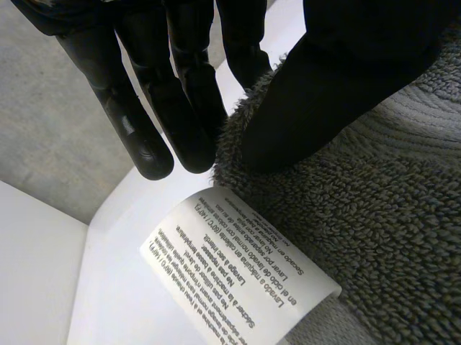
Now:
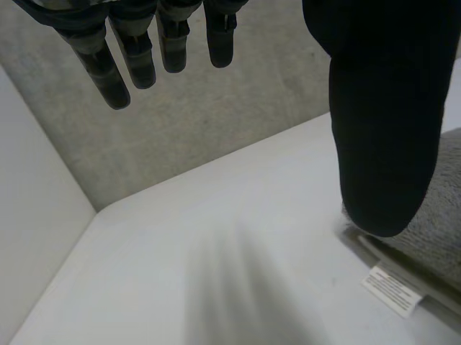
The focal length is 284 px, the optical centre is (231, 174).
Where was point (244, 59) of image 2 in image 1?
out of view
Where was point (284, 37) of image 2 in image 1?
out of view
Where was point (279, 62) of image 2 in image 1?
out of view
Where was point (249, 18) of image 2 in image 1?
out of view
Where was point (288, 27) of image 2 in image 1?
out of view
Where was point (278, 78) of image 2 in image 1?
out of view
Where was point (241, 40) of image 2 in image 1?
out of view
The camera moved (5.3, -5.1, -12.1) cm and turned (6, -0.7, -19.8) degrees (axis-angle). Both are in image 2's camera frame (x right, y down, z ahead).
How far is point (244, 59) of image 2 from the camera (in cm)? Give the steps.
Match in image 1: out of view, so can't triangulate
Estimated depth ≈ 67.7 cm
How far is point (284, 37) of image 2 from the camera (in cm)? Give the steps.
Match in image 1: out of view, so can't triangulate
Estimated depth ≈ 67.1 cm
